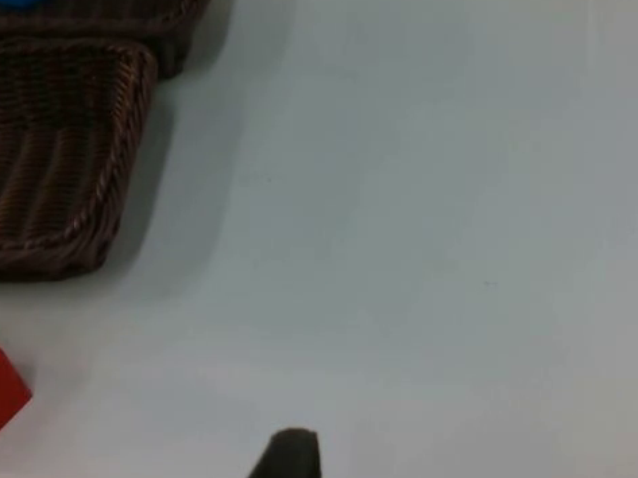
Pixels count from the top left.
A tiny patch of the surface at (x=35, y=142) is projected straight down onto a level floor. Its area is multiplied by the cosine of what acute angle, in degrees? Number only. 1
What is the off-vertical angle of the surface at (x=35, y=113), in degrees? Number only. 21
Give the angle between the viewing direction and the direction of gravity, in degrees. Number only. 42
